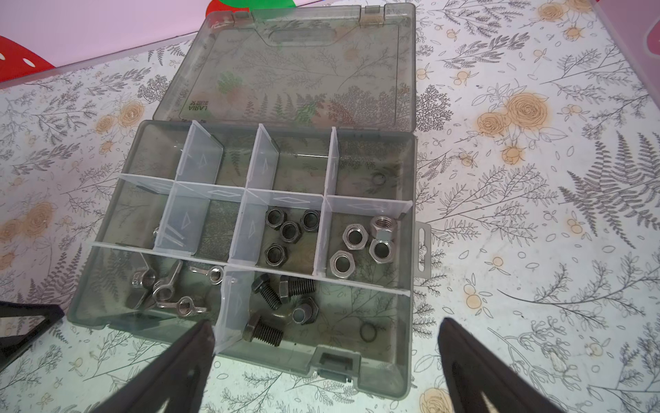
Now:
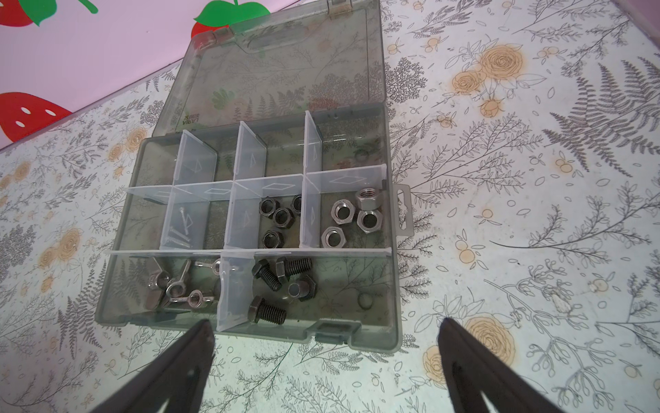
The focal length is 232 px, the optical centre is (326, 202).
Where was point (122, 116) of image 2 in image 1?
[116, 85]
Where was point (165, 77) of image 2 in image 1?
[171, 51]
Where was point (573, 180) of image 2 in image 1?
[582, 242]
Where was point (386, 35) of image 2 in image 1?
[417, 58]
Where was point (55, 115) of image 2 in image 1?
[34, 66]
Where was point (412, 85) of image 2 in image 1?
[437, 116]
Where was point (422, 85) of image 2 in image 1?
[447, 117]
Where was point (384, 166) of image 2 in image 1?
[410, 203]
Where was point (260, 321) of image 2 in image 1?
[254, 340]
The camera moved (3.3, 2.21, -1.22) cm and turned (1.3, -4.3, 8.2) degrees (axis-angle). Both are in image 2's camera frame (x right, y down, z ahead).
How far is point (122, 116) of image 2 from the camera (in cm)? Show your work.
Match in image 1: (116, 85)
Lens distortion: small, but non-square pixels can throw off triangulation
Depth by eye ≈ 39.4 cm
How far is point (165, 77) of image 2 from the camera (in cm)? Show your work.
Match in image 1: (171, 51)
Lens distortion: small, but non-square pixels can throw off triangulation
Depth by eye ≈ 39.3 cm
